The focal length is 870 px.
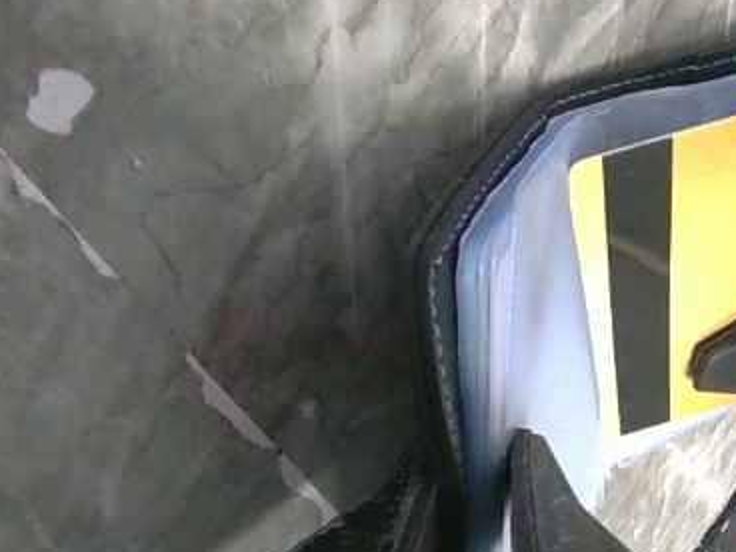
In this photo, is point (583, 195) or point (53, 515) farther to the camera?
point (583, 195)

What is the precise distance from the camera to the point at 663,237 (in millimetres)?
157

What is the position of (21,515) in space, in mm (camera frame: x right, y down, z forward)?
(-43, 30, 115)

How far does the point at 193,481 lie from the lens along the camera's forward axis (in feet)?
0.429

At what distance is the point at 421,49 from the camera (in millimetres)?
129

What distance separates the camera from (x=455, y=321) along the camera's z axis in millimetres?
119

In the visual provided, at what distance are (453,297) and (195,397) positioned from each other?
39mm

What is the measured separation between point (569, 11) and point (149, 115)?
0.250ft

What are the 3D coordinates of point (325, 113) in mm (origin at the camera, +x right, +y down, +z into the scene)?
(-5, -22, 123)

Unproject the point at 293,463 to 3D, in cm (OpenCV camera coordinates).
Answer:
(-1.2, 3.1, 14.3)

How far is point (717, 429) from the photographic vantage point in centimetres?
26.2

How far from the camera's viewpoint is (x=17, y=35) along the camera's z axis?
96 mm

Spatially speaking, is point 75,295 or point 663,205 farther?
point 663,205

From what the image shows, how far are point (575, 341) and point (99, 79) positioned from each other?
91 millimetres

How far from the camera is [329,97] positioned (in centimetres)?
12.2

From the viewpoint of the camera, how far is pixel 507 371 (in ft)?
0.418

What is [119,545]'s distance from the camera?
0.126 meters

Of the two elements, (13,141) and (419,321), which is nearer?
(13,141)

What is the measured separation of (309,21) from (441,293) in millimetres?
39

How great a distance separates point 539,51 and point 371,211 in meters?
0.041

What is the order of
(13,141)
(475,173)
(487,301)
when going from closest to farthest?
(13,141)
(487,301)
(475,173)

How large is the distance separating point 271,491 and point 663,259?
84mm

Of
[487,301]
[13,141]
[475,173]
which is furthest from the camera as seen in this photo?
[475,173]
